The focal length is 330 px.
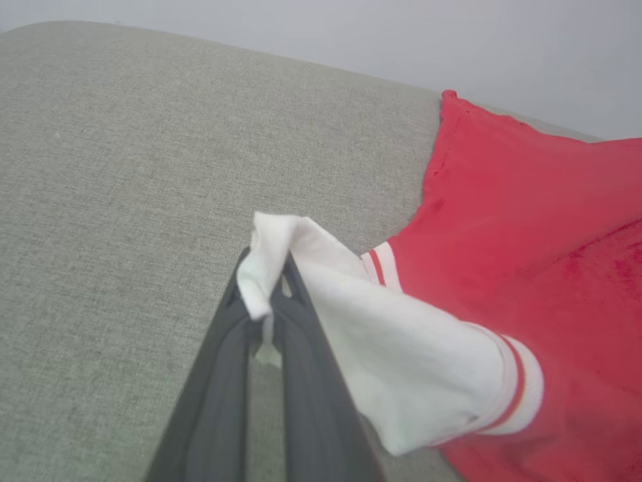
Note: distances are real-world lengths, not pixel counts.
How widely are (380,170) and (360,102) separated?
113 mm

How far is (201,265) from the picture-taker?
0.555 feet

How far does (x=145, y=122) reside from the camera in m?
0.230

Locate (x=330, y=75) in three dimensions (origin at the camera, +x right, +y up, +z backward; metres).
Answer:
(0.010, 0.189, -0.372)

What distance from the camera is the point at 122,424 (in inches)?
4.83

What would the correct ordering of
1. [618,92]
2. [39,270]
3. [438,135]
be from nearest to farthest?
1. [39,270]
2. [438,135]
3. [618,92]

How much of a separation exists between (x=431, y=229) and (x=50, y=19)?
0.755m

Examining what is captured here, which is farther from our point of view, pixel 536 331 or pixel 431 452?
pixel 536 331

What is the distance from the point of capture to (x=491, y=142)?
0.318 meters

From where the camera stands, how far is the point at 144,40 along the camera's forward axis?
0.336 m

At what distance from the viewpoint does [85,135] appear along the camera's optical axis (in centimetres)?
20.8

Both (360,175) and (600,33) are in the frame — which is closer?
(360,175)

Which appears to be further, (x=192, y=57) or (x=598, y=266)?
(x=192, y=57)

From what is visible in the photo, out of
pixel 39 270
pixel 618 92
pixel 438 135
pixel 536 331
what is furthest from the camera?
pixel 618 92

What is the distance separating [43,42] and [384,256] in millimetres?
398

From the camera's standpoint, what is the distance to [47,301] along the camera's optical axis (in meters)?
0.138

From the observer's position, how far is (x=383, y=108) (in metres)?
0.332

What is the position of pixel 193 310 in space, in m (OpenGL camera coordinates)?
(-0.062, -0.034, -0.155)

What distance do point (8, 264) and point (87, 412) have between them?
87 mm

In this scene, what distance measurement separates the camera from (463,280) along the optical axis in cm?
19.8

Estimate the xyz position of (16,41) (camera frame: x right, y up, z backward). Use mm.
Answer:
(-312, 206, -285)

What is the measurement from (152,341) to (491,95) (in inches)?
26.40

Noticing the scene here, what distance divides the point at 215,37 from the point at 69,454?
24.23 inches
